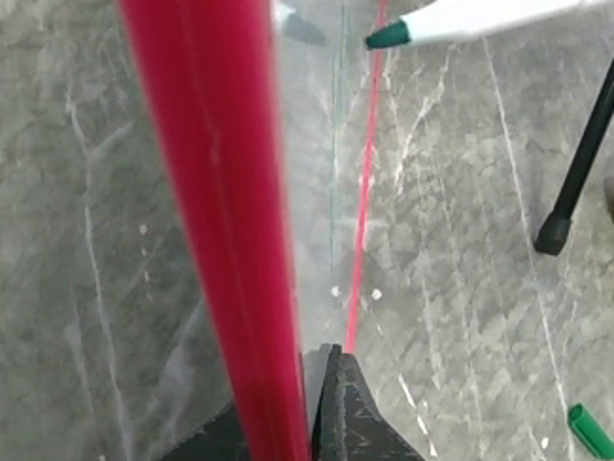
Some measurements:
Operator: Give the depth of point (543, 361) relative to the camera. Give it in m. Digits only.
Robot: 0.445
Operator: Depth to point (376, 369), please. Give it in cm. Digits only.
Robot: 36.4
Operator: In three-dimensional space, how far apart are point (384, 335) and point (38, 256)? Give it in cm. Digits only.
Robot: 17.3
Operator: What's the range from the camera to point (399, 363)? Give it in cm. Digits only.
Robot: 37.4
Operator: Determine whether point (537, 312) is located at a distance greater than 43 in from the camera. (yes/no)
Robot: No
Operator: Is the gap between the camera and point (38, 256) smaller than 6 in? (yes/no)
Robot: No
